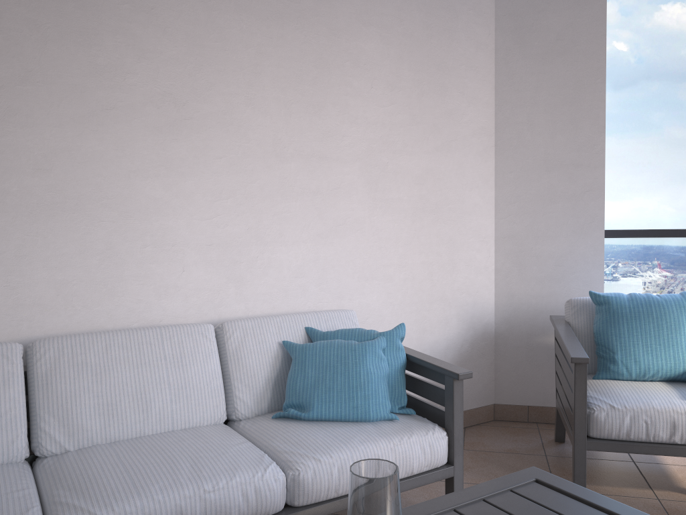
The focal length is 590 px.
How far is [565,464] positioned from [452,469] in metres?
0.91

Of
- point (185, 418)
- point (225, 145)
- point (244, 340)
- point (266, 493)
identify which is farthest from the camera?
point (225, 145)

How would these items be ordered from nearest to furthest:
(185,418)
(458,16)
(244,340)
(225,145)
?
(185,418)
(244,340)
(225,145)
(458,16)

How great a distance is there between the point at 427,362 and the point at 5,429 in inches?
57.8

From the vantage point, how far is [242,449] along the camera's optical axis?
196 cm

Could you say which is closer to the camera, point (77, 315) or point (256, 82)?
point (77, 315)

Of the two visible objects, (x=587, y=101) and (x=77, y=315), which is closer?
(x=77, y=315)

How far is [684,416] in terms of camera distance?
2370mm

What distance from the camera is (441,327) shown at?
10.6 ft

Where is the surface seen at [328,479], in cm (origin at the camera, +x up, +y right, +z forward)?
(-71, -5, 191)

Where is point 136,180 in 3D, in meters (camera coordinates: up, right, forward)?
(0.30, -0.82, 2.36)

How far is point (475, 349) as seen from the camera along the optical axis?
337 centimetres

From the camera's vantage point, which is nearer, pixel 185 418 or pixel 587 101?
pixel 185 418

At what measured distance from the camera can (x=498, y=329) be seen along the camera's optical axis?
343cm

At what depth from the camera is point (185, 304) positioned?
2.47 metres

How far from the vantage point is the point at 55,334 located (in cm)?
222

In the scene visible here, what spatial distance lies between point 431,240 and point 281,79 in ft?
3.74

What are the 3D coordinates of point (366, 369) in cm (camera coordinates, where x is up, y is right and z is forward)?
(-42, 9, 226)

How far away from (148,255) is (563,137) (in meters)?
2.30

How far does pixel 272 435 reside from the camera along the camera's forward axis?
2.10 m

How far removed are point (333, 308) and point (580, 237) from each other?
148 cm

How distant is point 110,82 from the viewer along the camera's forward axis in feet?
7.51

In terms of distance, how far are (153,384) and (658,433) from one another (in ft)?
6.51
